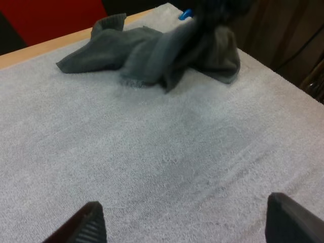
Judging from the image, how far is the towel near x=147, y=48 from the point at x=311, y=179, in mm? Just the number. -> 332
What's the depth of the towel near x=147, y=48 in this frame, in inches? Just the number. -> 21
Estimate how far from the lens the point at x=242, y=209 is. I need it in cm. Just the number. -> 41
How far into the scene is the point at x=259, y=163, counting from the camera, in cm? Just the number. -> 46
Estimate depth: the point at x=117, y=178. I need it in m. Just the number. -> 0.40
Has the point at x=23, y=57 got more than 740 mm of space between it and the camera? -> Nope
